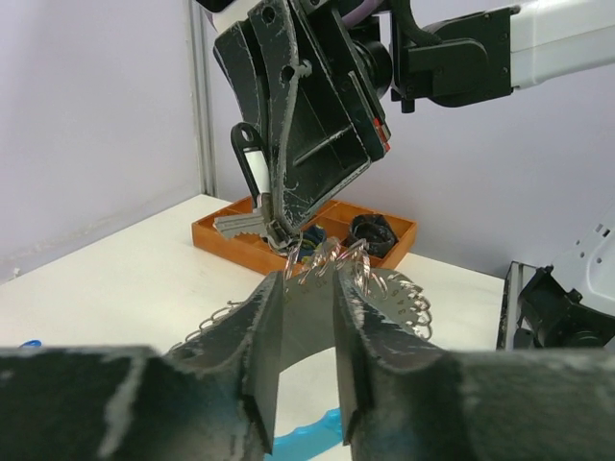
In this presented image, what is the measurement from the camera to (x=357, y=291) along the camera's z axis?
0.386ft

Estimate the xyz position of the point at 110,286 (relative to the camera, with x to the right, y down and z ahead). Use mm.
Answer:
(-322, 90, 590)

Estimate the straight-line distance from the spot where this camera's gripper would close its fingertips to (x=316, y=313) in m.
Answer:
0.036

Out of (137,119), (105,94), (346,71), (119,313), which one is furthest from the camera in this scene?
(137,119)

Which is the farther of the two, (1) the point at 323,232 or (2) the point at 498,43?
(1) the point at 323,232

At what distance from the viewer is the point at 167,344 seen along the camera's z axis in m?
0.489

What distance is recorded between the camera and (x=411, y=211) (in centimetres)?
76.7

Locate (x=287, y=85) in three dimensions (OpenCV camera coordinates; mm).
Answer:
(-12, -70, 181)

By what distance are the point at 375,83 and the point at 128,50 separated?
640 mm

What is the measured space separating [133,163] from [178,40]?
28.1cm

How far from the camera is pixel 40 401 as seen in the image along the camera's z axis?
0.102 ft

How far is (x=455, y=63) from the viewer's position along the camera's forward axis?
9.71 inches

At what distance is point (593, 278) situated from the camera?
1.141 feet

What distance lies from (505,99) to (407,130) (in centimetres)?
17.0

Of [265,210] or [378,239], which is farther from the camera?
[378,239]

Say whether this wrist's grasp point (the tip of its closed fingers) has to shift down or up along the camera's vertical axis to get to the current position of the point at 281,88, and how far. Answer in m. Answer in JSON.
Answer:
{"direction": "up", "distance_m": 0.088}

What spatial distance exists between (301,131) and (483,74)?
0.144 metres

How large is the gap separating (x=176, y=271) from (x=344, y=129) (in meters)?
0.515

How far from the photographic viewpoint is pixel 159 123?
807 millimetres

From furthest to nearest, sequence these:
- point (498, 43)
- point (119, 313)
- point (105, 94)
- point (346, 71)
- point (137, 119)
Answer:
1. point (137, 119)
2. point (105, 94)
3. point (119, 313)
4. point (498, 43)
5. point (346, 71)

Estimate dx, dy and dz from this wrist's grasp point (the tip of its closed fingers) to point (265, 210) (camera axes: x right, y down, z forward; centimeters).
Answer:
(-1.8, -2.7, 1.0)

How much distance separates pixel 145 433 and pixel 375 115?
0.201 metres

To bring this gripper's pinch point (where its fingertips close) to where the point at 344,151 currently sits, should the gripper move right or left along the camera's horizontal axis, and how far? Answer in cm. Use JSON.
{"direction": "right", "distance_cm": 2.0}

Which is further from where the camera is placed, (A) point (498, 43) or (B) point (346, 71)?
(A) point (498, 43)

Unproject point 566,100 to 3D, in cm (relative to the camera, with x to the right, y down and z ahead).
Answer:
(39.7, -20.3, 58.1)

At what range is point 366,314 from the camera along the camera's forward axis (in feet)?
0.324

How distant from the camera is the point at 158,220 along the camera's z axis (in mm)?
798
